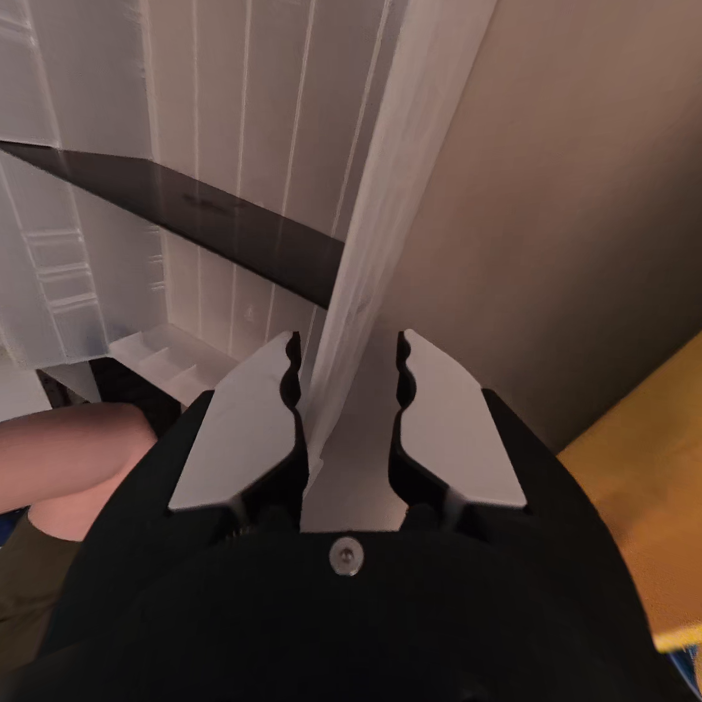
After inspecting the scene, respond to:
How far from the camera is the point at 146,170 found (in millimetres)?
173

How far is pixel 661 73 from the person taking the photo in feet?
0.322

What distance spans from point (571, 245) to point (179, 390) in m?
0.257

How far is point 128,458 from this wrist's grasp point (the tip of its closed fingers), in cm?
31.0

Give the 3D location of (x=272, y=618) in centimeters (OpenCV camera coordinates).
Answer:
(-1.2, 3.9, 4.3)

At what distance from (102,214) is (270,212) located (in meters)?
0.118

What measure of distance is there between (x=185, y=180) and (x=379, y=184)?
162mm

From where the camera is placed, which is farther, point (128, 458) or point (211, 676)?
point (128, 458)

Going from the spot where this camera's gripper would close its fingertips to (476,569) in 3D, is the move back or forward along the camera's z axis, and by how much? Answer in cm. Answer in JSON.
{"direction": "back", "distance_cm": 9.7}

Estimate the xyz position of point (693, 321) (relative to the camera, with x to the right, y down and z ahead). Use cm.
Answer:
(14.1, -1.2, 12.1)

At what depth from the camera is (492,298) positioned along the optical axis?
15.0cm

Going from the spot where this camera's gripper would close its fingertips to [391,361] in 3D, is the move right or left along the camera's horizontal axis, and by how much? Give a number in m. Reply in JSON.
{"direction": "right", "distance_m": 0.028}

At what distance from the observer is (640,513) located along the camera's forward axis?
97mm

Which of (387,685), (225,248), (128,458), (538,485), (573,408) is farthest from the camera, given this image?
(128,458)

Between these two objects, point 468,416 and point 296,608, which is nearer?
point 296,608

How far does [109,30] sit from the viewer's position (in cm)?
15.9

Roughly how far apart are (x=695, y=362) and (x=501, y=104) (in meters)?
0.125

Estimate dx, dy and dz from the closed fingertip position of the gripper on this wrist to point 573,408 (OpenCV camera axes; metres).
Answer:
(0.119, 0.037, 0.010)

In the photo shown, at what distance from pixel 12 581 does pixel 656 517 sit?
51.0 cm

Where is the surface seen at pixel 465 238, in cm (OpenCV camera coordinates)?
(5.6, -5.5, 14.3)

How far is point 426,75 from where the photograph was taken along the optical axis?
74 millimetres

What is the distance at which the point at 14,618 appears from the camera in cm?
28.4

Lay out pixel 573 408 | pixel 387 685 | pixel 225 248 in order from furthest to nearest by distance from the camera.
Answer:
pixel 573 408
pixel 225 248
pixel 387 685

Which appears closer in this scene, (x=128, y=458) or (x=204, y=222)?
(x=204, y=222)

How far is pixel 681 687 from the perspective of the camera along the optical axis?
6.41 inches

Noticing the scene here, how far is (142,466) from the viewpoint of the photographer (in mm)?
70

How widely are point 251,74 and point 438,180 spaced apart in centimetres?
11.3
